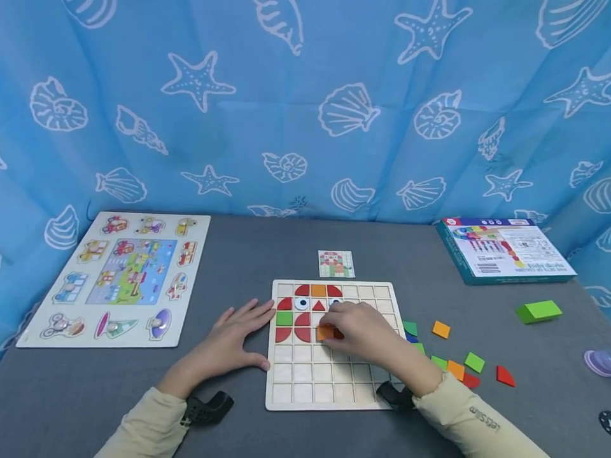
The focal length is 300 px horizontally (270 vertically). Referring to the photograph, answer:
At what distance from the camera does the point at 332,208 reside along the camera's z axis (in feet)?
2.178

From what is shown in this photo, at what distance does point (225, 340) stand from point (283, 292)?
144 mm

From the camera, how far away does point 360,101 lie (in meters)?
0.470

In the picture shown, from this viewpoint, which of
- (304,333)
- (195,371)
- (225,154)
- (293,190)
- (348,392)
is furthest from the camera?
(293,190)

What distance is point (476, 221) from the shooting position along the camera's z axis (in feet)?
2.228

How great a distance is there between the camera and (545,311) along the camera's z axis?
0.514m

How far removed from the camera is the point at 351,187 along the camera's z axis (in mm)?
612

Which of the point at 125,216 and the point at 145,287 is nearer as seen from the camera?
the point at 145,287

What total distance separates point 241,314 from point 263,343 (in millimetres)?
62

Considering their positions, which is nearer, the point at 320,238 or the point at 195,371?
the point at 195,371

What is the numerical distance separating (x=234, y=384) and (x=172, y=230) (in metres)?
0.354

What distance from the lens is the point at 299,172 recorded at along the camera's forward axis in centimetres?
59.1

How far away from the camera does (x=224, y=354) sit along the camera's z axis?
409 mm

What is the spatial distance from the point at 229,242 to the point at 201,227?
7.3 centimetres

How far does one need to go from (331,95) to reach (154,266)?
1.482 feet

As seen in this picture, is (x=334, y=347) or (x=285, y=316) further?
(x=285, y=316)

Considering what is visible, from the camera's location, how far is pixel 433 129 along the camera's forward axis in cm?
51.0

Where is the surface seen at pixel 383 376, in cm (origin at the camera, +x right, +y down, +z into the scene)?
(11.6, 24.3, 44.9)

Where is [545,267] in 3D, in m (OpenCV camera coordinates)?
(0.471, 0.084, 0.587)

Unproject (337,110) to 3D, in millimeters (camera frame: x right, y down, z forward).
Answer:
(52, -210, 481)

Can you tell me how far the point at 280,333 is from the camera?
0.488 metres

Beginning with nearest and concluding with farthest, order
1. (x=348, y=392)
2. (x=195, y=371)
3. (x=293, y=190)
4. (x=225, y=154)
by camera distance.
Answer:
(x=195, y=371), (x=348, y=392), (x=225, y=154), (x=293, y=190)

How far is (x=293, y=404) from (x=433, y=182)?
0.493 m
